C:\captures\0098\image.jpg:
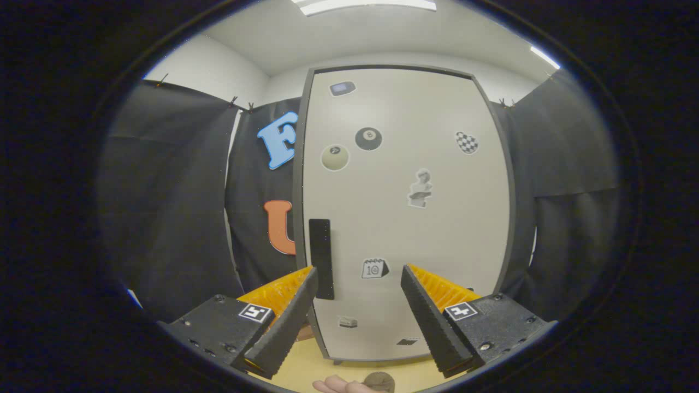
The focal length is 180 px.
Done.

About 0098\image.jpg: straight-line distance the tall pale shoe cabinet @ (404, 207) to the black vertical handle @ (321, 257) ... 15.3 centimeters
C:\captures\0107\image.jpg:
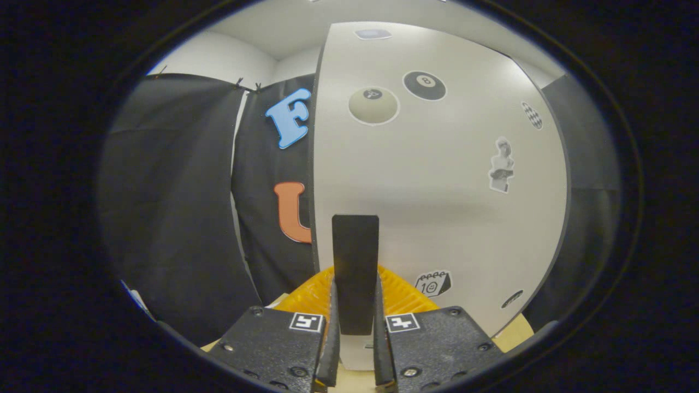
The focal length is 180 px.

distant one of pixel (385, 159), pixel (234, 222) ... pixel (234, 222)
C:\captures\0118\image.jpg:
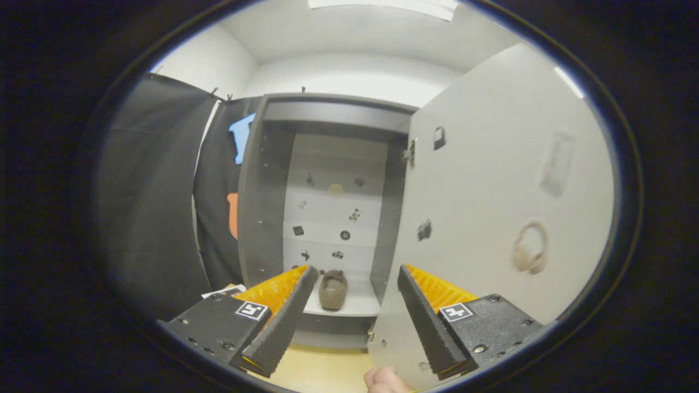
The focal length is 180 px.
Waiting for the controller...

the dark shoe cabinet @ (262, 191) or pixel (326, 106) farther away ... the dark shoe cabinet @ (262, 191)
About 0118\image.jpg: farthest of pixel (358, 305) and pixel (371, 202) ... pixel (371, 202)
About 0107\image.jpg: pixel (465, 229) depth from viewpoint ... 14.7 centimeters
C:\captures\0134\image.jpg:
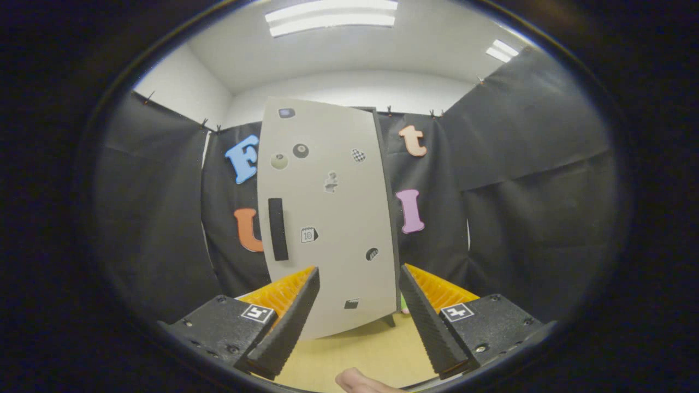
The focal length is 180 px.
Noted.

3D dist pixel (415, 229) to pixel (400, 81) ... 168.1 centimeters
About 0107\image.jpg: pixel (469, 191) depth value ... 14.3 centimeters
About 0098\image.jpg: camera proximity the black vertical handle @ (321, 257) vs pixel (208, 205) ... the black vertical handle @ (321, 257)
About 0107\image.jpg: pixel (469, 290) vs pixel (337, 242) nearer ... pixel (337, 242)
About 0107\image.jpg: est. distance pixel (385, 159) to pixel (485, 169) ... 10.2 centimeters
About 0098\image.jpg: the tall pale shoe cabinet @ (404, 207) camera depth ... 25.5 centimeters
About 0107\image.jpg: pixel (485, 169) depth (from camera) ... 13.8 centimeters
